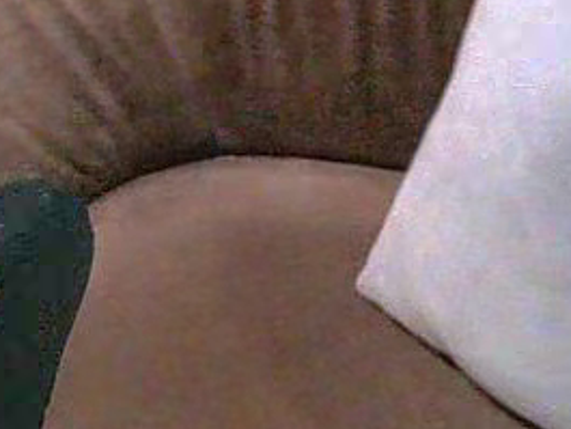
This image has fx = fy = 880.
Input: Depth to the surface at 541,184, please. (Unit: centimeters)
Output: About 46.5 centimeters.
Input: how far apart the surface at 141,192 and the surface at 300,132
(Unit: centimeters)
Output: It comes to 15.1 centimeters.
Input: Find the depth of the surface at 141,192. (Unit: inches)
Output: Somewhere near 30.8 inches.
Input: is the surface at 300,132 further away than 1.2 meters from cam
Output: no
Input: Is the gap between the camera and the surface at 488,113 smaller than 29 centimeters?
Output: no
